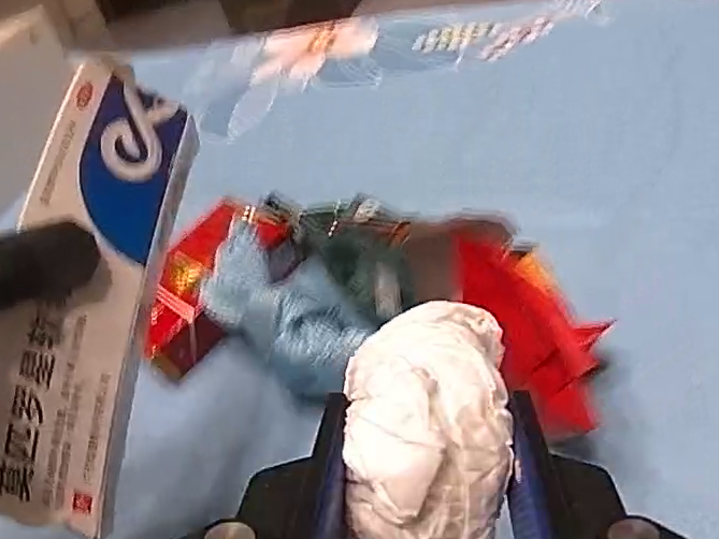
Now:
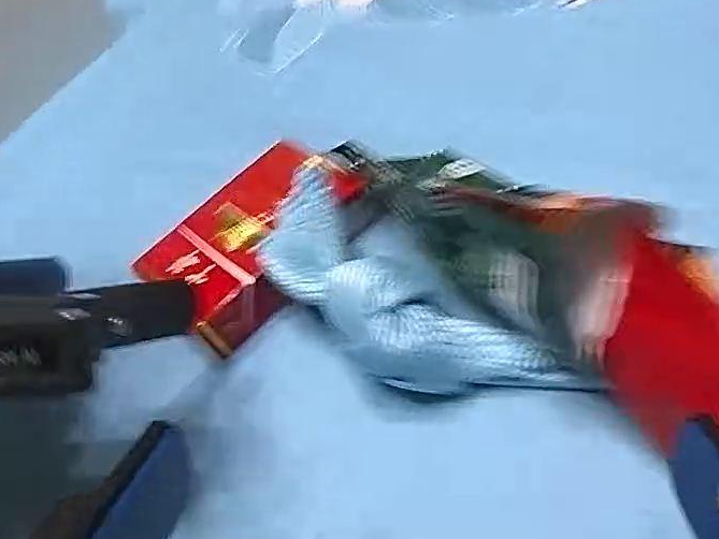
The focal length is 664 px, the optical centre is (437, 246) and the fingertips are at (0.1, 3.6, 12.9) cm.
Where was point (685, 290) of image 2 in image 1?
[516, 287]
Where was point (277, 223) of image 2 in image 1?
[215, 265]
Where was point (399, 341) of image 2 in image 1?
[300, 353]
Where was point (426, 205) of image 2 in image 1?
[329, 238]
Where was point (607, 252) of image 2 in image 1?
[448, 252]
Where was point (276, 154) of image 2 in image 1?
[219, 210]
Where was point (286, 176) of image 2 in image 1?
[224, 226]
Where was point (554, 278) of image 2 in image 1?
[410, 287]
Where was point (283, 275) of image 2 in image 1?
[215, 307]
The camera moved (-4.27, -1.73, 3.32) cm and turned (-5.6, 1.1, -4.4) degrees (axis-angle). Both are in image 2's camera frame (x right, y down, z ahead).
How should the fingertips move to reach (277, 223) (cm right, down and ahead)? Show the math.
Same point in image 1: (215, 265)
Lens distortion: too large to triangulate
Depth by eye ≈ 24.1 cm
Right of the camera = (x - centre x) * depth / focal length = (277 - 437) * 24.1 / 664 = -5.8 cm
Down from the camera = (y - centre y) * depth / focal length = (223 - 246) * 24.1 / 664 = -0.8 cm
From the fingertips = (right, down, depth) - fingertips = (-5.8, -0.8, 24.1) - (0.1, 3.6, 12.9) = (-5.9, -4.4, 11.2) cm
Would closing now pinch that exact spot? no
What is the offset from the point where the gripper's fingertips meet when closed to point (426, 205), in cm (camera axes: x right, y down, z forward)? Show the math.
Same point in image 1: (329, 238)
Lens distortion: small
Without the rotation = (329, 238) rotated by (5.6, -1.1, 4.4) degrees = (319, 164)
Shift in x = 319 - 426 = -107 px
Pixels from centre = 319 - 437 = -118 px
Depth = (focal length * move right - pixels from centre * move ahead) / shift = (664 * (-4.27) - (-118) * 3.32) / (-107) = (-2835.28 - (-391.76)) / (-107) = -2443.52 / (-107) = 22.8 cm
Right of the camera = (x - centre x) * depth / focal length = (426 - 437) * 22.8 / 664 = -0.4 cm
Down from the camera = (y - centre y) * depth / focal length = (205 - 246) * 22.8 / 664 = -1.4 cm
From the fingertips = (right, down, depth) - fingertips = (-0.4, -1.4, 22.8) - (0.1, 3.6, 12.9) = (-0.5, -5.0, 9.9) cm
Would closing now pinch that exact spot? no
